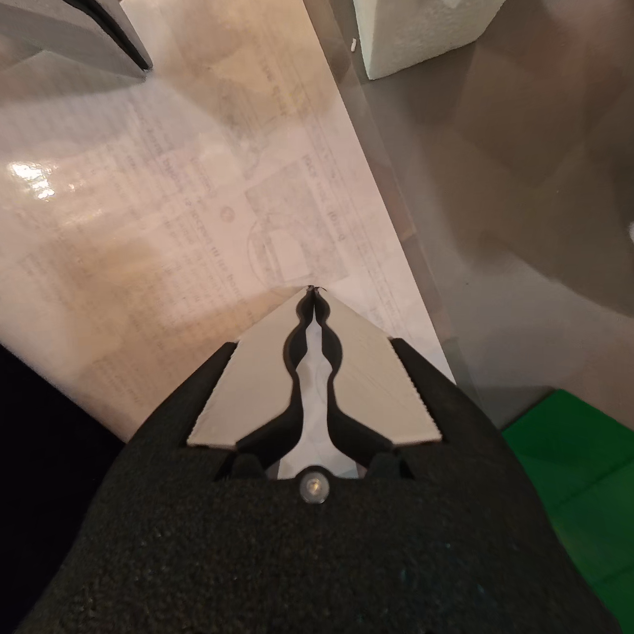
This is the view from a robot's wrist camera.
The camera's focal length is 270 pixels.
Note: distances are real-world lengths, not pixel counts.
point-to-point distance the spot at (610, 543)–the spot at (93, 26)	27 centimetres
closer to camera (the spot at (93, 26) vs the spot at (608, 290))	the spot at (93, 26)
viewer distance to the spot at (567, 336)	14 centimetres
the spot at (610, 543) camera range	9 centimetres
distance from camera to the spot at (124, 179)	14 centimetres
